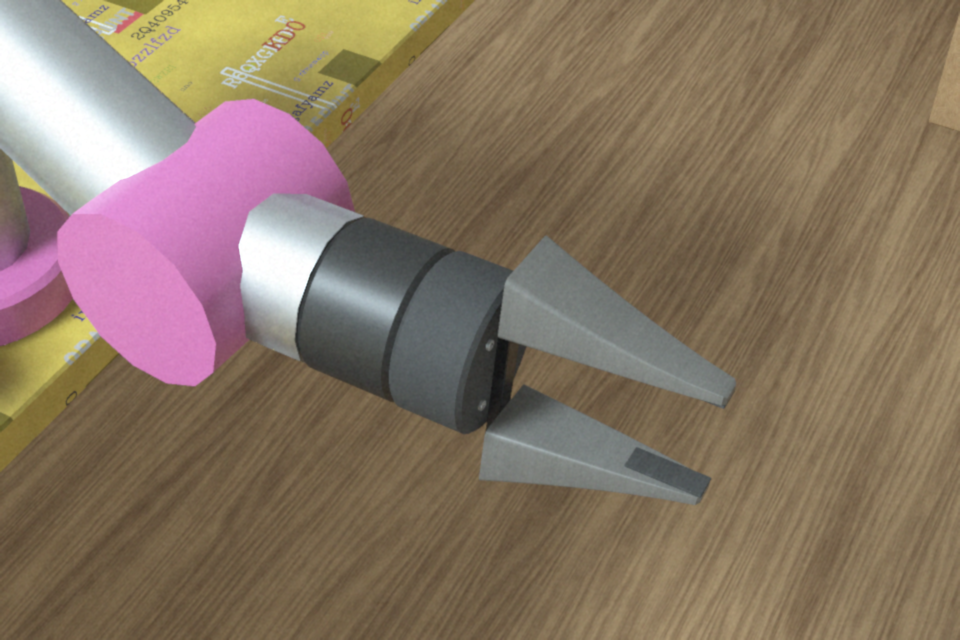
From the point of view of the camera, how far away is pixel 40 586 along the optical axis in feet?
5.413

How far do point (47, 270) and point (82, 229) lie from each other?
0.238 m

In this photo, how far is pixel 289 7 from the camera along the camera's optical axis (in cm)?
114.8

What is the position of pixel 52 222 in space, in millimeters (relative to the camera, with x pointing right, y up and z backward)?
(-262, 60, -905)

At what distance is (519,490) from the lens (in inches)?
69.41

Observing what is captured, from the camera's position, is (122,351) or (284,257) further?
(122,351)

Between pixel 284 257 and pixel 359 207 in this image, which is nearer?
pixel 284 257

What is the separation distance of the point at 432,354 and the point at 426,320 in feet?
0.047

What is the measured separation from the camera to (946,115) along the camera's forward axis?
2.285 metres

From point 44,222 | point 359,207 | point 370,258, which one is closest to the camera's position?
point 370,258

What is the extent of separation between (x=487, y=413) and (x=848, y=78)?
1883 mm

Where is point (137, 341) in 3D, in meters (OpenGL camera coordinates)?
(-0.158, -0.010, -0.681)

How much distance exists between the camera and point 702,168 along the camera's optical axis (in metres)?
2.216

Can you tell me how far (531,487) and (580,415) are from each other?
111.8 centimetres

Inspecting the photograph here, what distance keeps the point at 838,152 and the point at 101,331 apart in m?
1.736

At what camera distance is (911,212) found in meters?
2.152

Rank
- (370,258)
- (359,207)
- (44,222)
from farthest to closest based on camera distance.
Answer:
(359,207) > (44,222) > (370,258)

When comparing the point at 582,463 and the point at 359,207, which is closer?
the point at 582,463

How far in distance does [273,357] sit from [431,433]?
24.3 cm

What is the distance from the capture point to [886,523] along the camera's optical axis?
5.705 ft

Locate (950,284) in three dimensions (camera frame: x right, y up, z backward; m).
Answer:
(0.649, 0.049, -2.042)

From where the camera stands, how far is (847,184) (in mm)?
2196

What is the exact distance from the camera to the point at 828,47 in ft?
8.060
